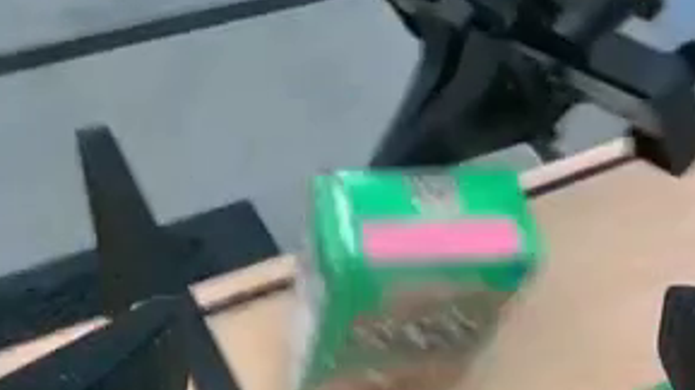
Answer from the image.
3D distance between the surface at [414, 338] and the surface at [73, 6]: 1.88 m.
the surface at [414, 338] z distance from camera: 0.32 m.
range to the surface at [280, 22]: 2.03 m.
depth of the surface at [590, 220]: 0.46 m.
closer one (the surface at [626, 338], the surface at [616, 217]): The surface at [626, 338].
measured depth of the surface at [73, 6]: 1.97 m.
